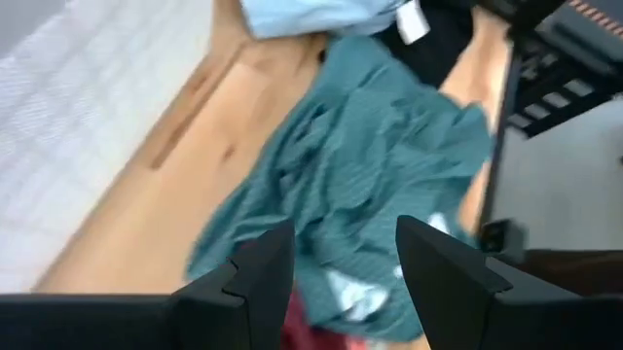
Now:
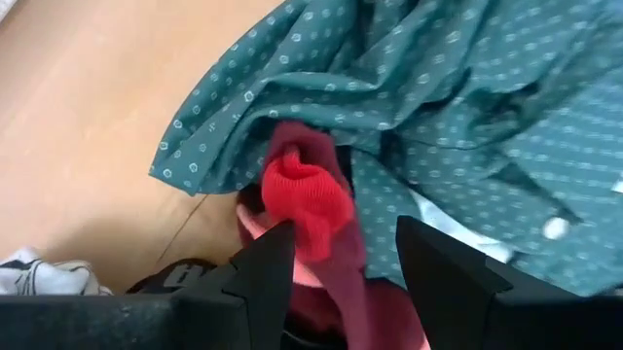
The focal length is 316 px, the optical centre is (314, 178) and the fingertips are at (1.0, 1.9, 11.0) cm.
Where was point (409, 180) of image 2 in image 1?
[320, 261]
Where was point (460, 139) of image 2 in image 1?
[337, 233]
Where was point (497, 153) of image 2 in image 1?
[359, 237]
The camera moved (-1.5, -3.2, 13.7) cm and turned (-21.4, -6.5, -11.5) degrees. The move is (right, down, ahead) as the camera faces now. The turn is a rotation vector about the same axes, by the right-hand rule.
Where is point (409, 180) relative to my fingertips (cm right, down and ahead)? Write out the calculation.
Match in image 1: (320, 261)
Lens distortion: small
Without the rotation = (320, 261) rotated by (21.4, 6.5, 11.5) degrees = (351, 145)
Disparity in x = 351 - 409 = -58 px
Pixels from centre = 351 - 314 = 37 px
Depth = (focal length · move right - pixels from centre · move ahead) / disparity = (316 · (-1.5) - 37 · 13.7) / (-58) = (-474 - 506.9) / (-58) = -980.9 / (-58) = 16.9 cm
Right of the camera = (x - centre x) · depth / focal length = (409 - 314) · 16.9 / 316 = 5.1 cm
Down from the camera = (y - centre y) · depth / focal length = (180 - 178) · 16.9 / 316 = 0.1 cm
From the fingertips = (right, down, depth) - fingertips = (5.1, 0.1, 16.9) - (1.0, 1.9, 11.0) = (4.1, -1.8, 5.9) cm
Between the fingers? no
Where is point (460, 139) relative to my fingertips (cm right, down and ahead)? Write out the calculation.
Match in image 1: (337, 233)
Lens distortion: small
Without the rotation = (337, 233) rotated by (21.4, 6.5, 11.5) degrees = (374, 121)
Disparity in x = 374 - 460 = -86 px
Pixels from centre = 374 - 314 = 60 px
Depth = (focal length · move right - pixels from centre · move ahead) / disparity = (316 · (-1.5) - 60 · 13.7) / (-86) = (-474 - 822) / (-86) = -1296 / (-86) = 15.1 cm
Right of the camera = (x - centre x) · depth / focal length = (460 - 314) · 15.1 / 316 = 7.0 cm
Down from the camera = (y - centre y) · depth / focal length = (139 - 178) · 15.1 / 316 = -1.9 cm
From the fingertips = (right, down, depth) - fingertips = (7.0, -1.9, 15.1) - (1.0, 1.9, 11.0) = (6.0, -3.8, 4.1) cm
Between the fingers? no
